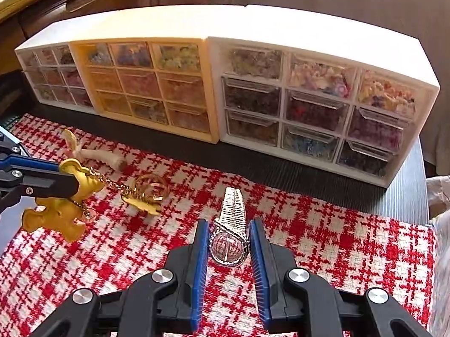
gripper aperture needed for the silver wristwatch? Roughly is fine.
15 mm.
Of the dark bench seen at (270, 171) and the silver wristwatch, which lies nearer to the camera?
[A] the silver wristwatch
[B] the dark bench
A
